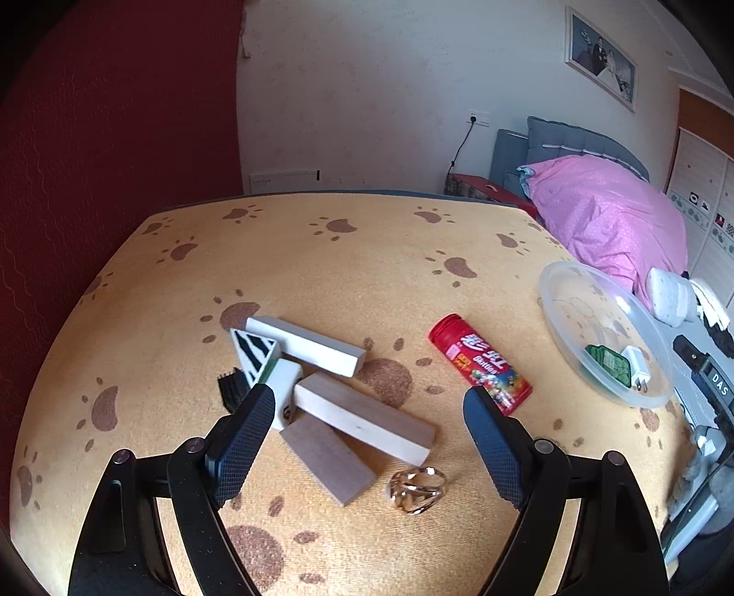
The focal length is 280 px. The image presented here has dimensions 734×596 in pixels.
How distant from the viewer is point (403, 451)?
0.14 metres

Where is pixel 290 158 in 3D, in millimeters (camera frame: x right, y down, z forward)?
(-427, -840, 1351)

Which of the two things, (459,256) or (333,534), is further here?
(459,256)

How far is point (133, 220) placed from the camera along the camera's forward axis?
1.235 ft

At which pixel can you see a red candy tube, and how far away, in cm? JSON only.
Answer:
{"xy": [482, 365], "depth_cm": 18.6}

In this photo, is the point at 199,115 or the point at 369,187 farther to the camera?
the point at 369,187

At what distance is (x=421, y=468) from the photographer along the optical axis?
0.15 meters

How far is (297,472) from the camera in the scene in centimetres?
14.7

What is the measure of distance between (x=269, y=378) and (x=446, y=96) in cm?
171.6

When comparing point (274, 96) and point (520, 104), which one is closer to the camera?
point (274, 96)

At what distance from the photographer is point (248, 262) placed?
0.30m

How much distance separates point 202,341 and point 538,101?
2138 mm

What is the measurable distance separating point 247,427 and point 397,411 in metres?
0.11

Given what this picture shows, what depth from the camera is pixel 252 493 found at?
0.13 m

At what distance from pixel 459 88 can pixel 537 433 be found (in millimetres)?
1750

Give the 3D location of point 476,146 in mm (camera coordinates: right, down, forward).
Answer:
(666, -1013, 1438)

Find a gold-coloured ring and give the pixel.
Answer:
[419,489]

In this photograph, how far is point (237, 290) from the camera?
0.26 meters

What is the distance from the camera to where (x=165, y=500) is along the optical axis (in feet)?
0.38

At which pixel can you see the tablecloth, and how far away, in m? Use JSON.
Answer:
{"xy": [367, 257], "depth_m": 0.315}
